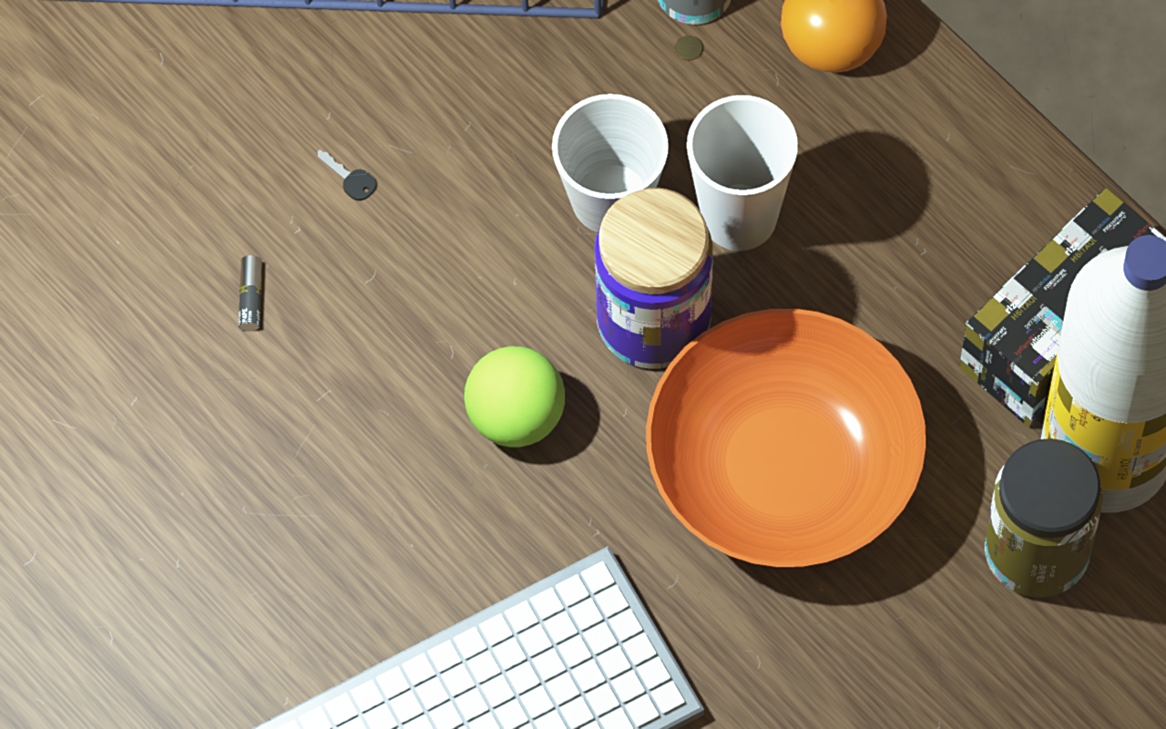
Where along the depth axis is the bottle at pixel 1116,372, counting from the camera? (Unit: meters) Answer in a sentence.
Looking through the camera, the bottle at pixel 1116,372 is about 3.02 metres away.

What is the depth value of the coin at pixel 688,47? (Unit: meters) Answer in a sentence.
Along the camera's viewing axis, the coin at pixel 688,47 is 3.36 metres out.

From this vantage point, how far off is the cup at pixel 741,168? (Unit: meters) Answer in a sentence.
From the viewpoint of this photo, the cup at pixel 741,168 is 3.30 metres away.

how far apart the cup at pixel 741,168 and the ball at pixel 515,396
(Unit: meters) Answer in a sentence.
The cup at pixel 741,168 and the ball at pixel 515,396 sit about 0.24 metres from each other.

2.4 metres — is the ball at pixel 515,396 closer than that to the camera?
nope

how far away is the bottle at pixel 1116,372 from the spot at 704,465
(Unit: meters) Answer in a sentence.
The distance of the spot at 704,465 from the bottle at pixel 1116,372 is about 0.34 metres.

